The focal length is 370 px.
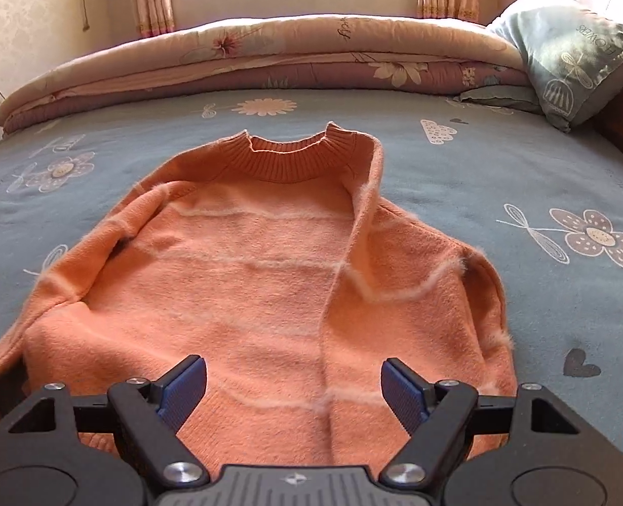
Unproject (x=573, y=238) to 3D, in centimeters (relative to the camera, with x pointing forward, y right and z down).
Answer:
(41.1, 34.5, -2.5)

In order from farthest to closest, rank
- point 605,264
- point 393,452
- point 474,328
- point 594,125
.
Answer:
1. point 594,125
2. point 605,264
3. point 474,328
4. point 393,452

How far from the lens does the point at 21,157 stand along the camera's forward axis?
2.520 ft

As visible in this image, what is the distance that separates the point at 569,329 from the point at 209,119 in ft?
2.511

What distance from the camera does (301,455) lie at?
175 millimetres

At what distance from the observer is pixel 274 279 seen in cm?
35.6

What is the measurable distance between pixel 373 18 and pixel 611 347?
3.121ft

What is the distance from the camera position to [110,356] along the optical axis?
0.201 metres

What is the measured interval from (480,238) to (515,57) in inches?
31.21

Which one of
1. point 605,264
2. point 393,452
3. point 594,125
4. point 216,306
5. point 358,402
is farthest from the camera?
point 594,125

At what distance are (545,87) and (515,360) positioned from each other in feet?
2.751

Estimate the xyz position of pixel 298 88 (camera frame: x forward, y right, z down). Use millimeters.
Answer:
(979, -33, -456)

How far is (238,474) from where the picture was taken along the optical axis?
5.4 centimetres

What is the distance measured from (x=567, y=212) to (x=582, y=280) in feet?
0.535

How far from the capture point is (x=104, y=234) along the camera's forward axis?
1.175 feet

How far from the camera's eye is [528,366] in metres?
0.268

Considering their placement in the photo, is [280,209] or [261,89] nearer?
[280,209]

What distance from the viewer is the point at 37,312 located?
25.7 centimetres

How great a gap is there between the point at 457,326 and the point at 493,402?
0.194m

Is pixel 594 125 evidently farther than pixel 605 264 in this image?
Yes

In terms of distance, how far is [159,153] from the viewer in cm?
64.4

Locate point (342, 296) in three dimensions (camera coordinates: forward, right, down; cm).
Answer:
(28.1, 2.3, 3.2)
